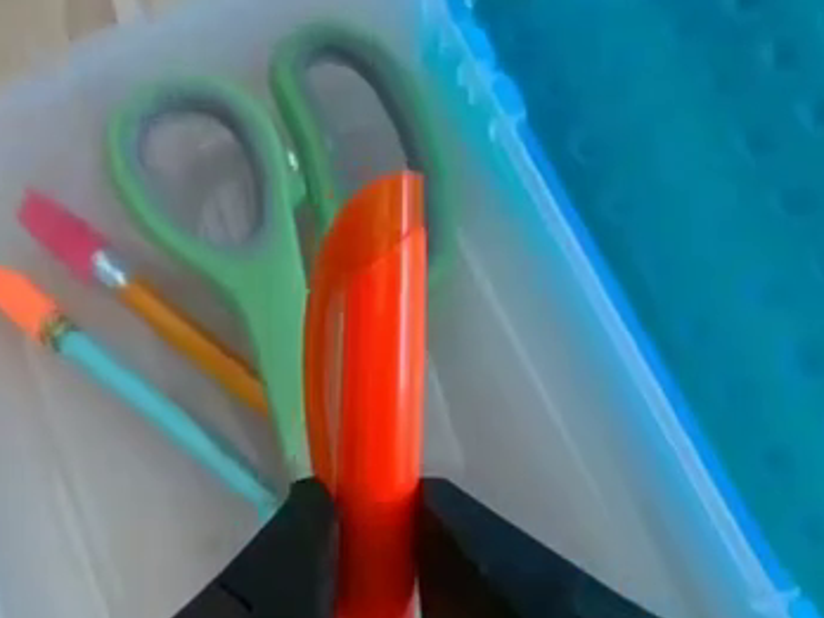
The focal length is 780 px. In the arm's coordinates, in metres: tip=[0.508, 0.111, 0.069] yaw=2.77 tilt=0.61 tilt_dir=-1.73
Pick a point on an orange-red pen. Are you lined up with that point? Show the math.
Orange-red pen: pixel (372, 311)
Going straight down, the gripper lands at: (379, 513)
Gap right in the picture ≈ 0.001 m
Gap up in the picture ≈ 0.023 m
Picture right, in the arm's axes = (cos(yaw), sin(yaw)) = (cos(2.77), sin(2.77)) = (-0.932, 0.363)
Picture up, in the arm's axes = (-sin(yaw), cos(yaw)) = (-0.363, -0.932)
Move = gap right · picture right + gap up · picture up = 0.001 · (-0.932, 0.363) + 0.023 · (-0.363, -0.932) = (-0.009, -0.021) m
Target = tip + move = (0.508, 0.111) + (-0.009, -0.021) = (0.499, 0.090) m
Length of the move = √((-0.009)² + (-0.021)²) = 0.023 m
Lined up (within 0.02 m)? 0.023 ≥ 0.02, so no
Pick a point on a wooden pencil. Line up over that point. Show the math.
Wooden pencil: pixel (190, 344)
Going straight down, the gripper lands at: (379, 513)
Gap right in the picture ≈ -0.046 m
Gap up in the picture ≈ 0.044 m
Picture right, in the arm's axes = (cos(yaw), sin(yaw)) = (cos(2.77), sin(2.77)) = (-0.932, 0.363)
Picture up, in the arm's axes = (-sin(yaw), cos(yaw)) = (-0.363, -0.932)
Move = gap right · picture right + gap up · picture up = -0.046 · (-0.932, 0.363) + 0.044 · (-0.363, -0.932) = (0.027, -0.058) m
Target = tip + move = (0.508, 0.111) + (0.027, -0.058) = (0.535, 0.053) m
Length of the move = √(0.027² + (-0.058)²) = 0.064 m
Lined up to begin with (within 0.02 m)? 0.064 ≥ 0.02, so no
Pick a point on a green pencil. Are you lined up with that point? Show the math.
Green pencil: pixel (131, 391)
Going straight down, the gripper lands at: (379, 513)
Gap right in the picture ≈ -0.062 m
Gap up in the picture ≈ 0.034 m
Picture right, in the arm's axes = (cos(yaw), sin(yaw)) = (cos(2.77), sin(2.77)) = (-0.932, 0.363)
Picture up, in the arm's axes = (-sin(yaw), cos(yaw)) = (-0.363, -0.932)
Move = gap right · picture right + gap up · picture up = -0.062 · (-0.932, 0.363) + 0.034 · (-0.363, -0.932) = (0.045, -0.054) m
Target = tip + move = (0.508, 0.111) + (0.045, -0.054) = (0.553, 0.057) m
Length of the move = √(0.045² + (-0.054)²) = 0.070 m
Lined up (within 0.02 m)? 0.070 ≥ 0.02, so no
